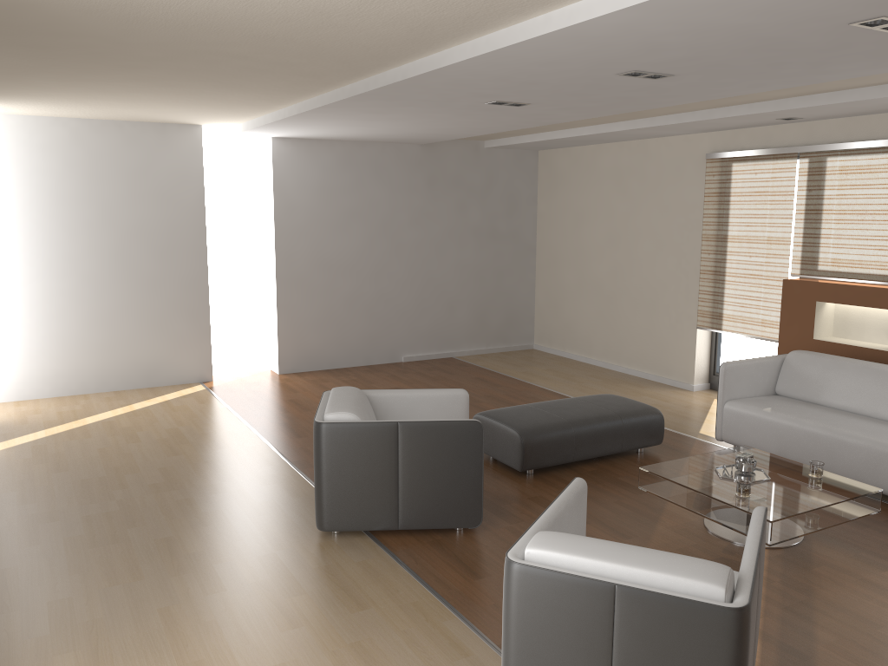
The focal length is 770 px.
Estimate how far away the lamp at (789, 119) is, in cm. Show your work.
Endpoints: (779, 120), (802, 118)
Actual span ≈ 18.6 cm
Span in the image = √((802 - 779)² + (120 - 118)²) = 23 px
Distance from the camera = focal length × actual span / span in the image = 770 × 18.6 / 23 = 622.7 cm
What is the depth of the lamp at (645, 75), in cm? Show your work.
Endpoints: (623, 72), (668, 77)
Actual span ≈ 24.7 cm
Span in the image = √((668 - 623)² + (77 - 72)²) = 45 px
Distance from the camera = focal length × actual span / span in the image = 770 × 24.7 / 45 = 422.6 cm
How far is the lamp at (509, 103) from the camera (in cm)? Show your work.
Endpoints: (487, 102), (527, 105)
Actual span ≈ 28.4 cm
Span in the image = √((527 - 487)² + (105 - 102)²) = 40 px
Distance from the camera = focal length × actual span / span in the image = 770 × 28.4 / 40 = 546.7 cm
